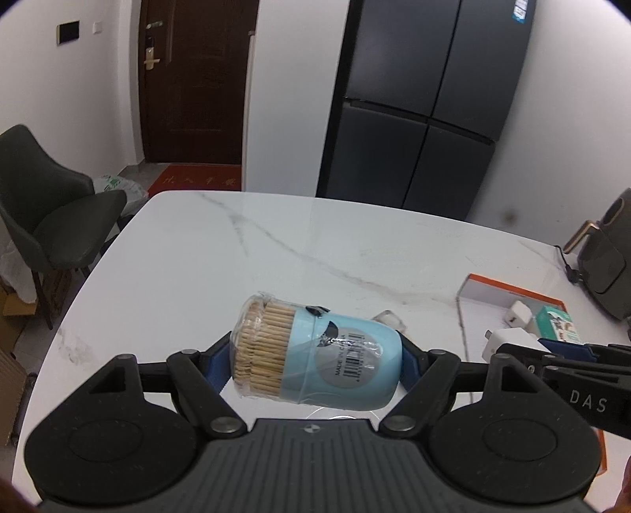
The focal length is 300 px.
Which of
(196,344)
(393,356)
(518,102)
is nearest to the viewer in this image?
(393,356)

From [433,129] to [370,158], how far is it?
13.17 inches

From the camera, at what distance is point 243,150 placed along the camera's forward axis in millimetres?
1221

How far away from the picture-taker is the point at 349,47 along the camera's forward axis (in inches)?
37.10

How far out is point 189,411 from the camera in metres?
0.067

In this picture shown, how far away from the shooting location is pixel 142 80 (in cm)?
158.5

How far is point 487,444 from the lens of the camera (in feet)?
0.154

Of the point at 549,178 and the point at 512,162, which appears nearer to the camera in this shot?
the point at 549,178

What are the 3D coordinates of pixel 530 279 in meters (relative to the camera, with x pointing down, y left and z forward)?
(0.021, -0.463, 0.511)

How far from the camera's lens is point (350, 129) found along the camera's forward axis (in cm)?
117.9

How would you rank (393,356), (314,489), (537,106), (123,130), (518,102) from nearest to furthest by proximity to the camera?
1. (314,489)
2. (393,356)
3. (537,106)
4. (518,102)
5. (123,130)

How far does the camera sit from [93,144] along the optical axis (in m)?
1.395

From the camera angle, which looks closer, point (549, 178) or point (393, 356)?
point (393, 356)

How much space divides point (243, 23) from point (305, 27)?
39.12 inches

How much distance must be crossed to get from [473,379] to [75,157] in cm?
203.2

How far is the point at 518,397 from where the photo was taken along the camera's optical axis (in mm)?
60

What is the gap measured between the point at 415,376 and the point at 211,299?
0.315 m

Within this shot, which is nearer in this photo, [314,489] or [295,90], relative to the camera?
[314,489]

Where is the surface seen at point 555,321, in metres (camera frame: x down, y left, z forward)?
(0.079, -0.372, 0.339)

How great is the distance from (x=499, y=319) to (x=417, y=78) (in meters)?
1.086

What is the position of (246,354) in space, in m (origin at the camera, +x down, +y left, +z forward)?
(0.032, 0.026, 0.107)

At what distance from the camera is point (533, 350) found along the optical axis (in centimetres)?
12.3

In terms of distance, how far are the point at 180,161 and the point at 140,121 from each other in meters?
0.495
